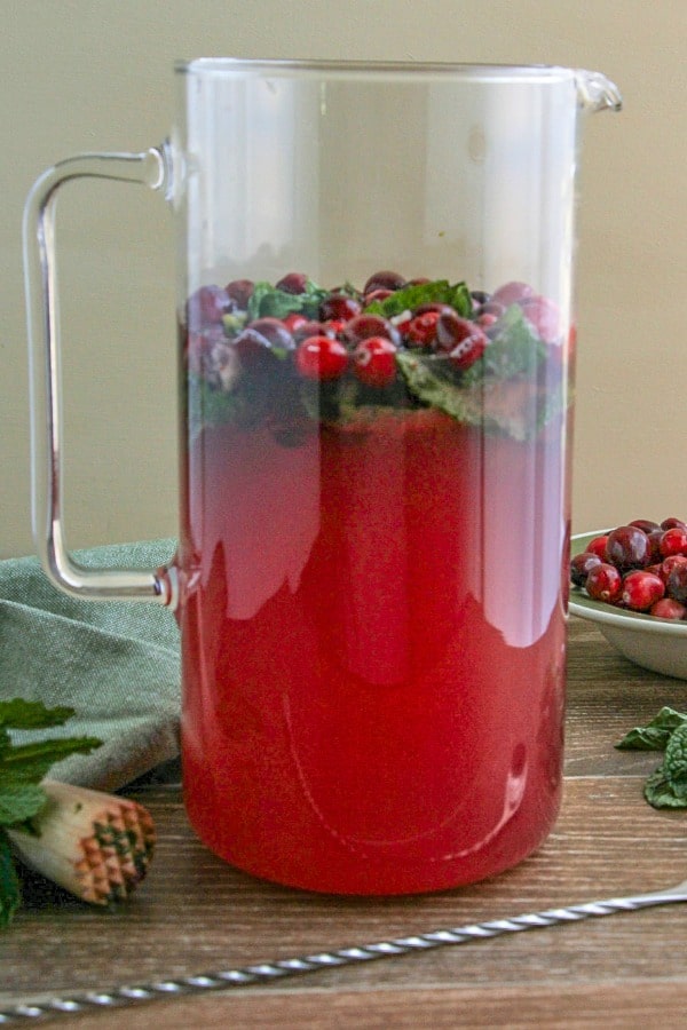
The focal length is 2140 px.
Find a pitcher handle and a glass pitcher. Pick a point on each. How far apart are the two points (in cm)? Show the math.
Pitcher handle: at (50, 380), depth ≈ 61.4 cm
Glass pitcher: at (357, 459), depth ≈ 56.8 cm
Gap in the image plane ≈ 9.1 cm
Depth gap = 61.4 − 56.8 = 4.6 cm
Total distance = √(gap in the image plane² + depth gap²) = √(9.1² + 4.6²) = 10.2 cm
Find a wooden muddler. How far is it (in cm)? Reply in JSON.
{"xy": [88, 842], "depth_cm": 58.2}
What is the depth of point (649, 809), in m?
0.657
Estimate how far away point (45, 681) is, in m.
0.726
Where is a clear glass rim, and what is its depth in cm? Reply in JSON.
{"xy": [377, 68], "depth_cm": 55.9}
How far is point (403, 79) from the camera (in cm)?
56.1
